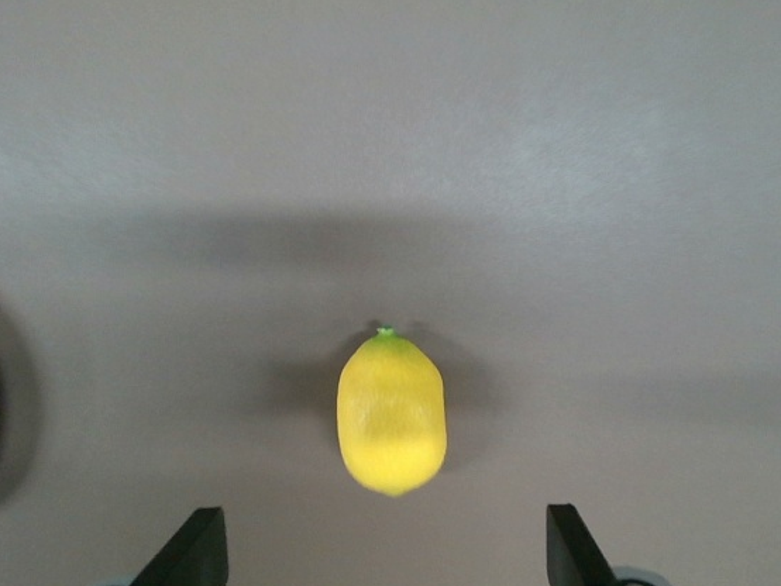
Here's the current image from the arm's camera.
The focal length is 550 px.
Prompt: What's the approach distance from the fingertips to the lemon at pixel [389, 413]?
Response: 4.4 in more.

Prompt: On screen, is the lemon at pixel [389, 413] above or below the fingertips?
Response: The lemon at pixel [389, 413] appears above the fingertips in the picture.

